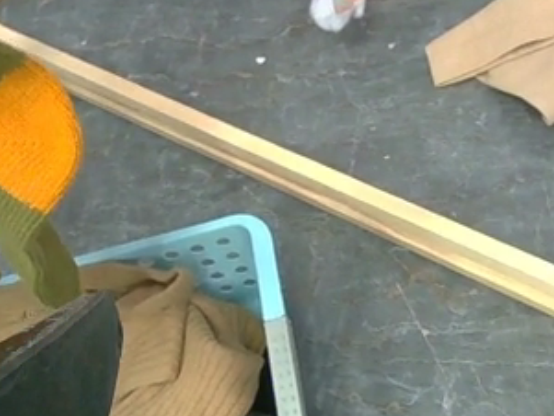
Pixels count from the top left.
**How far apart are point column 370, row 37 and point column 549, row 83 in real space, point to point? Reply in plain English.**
It's about 5.7 inches.

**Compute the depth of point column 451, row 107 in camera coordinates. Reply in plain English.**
20.9 inches, roughly.

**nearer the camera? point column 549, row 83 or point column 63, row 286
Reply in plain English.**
Point column 63, row 286 is closer to the camera.

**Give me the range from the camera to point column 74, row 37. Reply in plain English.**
Roughly 26.4 inches from the viewpoint.

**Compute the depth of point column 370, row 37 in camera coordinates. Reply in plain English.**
Roughly 22.9 inches.

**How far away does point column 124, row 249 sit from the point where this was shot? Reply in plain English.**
It's 17.2 inches away.

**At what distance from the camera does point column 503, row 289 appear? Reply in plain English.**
17.5 inches, roughly.

